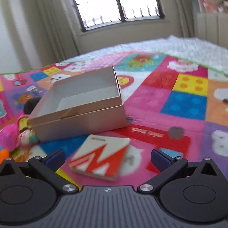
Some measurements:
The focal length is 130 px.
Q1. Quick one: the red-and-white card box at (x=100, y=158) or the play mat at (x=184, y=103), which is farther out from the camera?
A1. the play mat

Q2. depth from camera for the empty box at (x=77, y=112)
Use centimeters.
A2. about 22.7 cm

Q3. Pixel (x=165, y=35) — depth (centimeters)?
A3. about 178.8 cm

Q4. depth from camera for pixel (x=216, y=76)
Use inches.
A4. about 12.1 in

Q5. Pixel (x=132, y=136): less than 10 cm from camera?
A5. no

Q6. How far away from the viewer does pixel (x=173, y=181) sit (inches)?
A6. about 2.2 in

